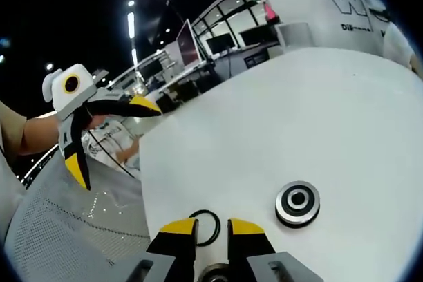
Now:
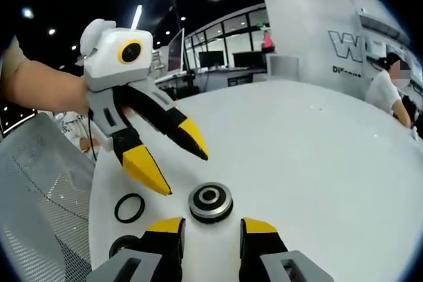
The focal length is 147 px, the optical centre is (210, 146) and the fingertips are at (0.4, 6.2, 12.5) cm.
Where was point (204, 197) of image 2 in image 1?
[293, 201]
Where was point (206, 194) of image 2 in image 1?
[295, 197]
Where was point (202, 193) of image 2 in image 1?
[290, 196]
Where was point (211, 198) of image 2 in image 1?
[301, 201]
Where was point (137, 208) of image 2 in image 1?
[213, 226]
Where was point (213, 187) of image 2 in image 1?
[300, 188]
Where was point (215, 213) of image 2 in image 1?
[305, 218]
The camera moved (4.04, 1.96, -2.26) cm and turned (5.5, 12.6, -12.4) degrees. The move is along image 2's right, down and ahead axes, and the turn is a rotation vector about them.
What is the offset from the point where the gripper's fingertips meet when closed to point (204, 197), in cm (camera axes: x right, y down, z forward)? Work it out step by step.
Same point in image 1: (293, 201)
Lens distortion: too large to triangulate
Depth ≈ 13.3 cm
Right of the camera ≈ -0.6 cm
Down from the camera ≈ 4.8 cm
Offset = (right, down, depth) − fingertips = (-0.6, 4.8, 13.3) − (0.4, 6.2, 12.5) = (-1.0, -1.4, 0.8) cm
If I closed now, would that point be between the fingertips? maybe
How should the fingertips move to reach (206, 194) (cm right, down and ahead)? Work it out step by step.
Same point in image 1: (295, 197)
Lens distortion: too large to triangulate
Depth ≈ 13.5 cm
Right of the camera ≈ -0.4 cm
Down from the camera ≈ 4.6 cm
Offset = (right, down, depth) − fingertips = (-0.4, 4.6, 13.5) − (0.4, 6.2, 12.5) = (-0.8, -1.6, 1.0) cm
If I closed now, would that point be between the fingertips? maybe
